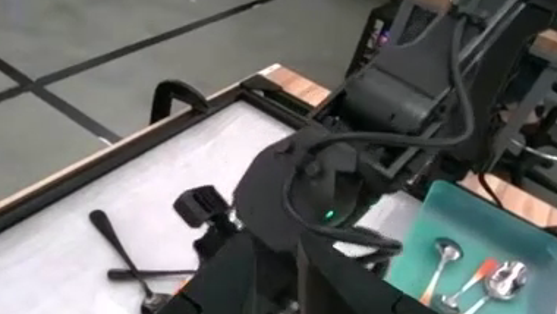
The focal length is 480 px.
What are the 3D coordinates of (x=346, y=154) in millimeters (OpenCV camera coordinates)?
(40, -1, 289)

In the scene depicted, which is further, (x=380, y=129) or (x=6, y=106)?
(x=6, y=106)

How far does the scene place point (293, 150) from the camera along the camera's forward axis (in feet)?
0.97

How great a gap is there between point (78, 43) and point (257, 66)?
1020 mm

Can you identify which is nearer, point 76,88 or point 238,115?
point 238,115

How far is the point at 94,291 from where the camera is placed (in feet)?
1.55

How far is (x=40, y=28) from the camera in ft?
8.38

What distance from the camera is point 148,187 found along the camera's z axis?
0.61 metres

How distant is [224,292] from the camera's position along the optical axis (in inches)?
2.93

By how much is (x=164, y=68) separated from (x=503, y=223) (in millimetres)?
2165

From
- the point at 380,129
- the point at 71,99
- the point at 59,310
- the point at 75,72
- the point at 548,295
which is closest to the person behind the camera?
the point at 380,129

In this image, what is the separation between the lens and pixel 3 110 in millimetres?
1936

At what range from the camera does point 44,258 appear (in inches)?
19.09

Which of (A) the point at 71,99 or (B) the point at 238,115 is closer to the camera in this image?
(B) the point at 238,115

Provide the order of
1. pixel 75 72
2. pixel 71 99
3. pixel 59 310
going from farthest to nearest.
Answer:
pixel 75 72
pixel 71 99
pixel 59 310

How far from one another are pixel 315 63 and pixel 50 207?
266.3 cm

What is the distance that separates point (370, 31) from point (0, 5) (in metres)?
2.14

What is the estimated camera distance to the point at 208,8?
332.8 centimetres

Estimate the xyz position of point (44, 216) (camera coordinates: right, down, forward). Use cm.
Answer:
(-27.4, 6.9, 52.8)

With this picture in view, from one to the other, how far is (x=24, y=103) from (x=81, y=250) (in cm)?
179.6

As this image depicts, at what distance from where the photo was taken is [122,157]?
0.64 m

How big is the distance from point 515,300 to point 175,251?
1.435ft

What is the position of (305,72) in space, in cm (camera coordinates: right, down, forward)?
(15.5, -50.9, 293.2)
